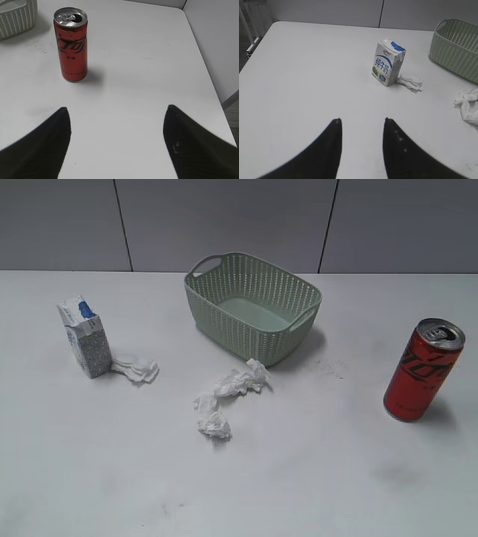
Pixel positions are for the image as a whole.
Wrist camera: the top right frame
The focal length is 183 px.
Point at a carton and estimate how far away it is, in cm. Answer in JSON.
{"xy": [387, 63], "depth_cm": 44.6}
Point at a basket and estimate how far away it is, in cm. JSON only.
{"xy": [457, 48], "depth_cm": 49.1}
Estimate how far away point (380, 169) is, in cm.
34.1
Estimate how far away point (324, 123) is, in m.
0.40
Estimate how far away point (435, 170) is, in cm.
6.6
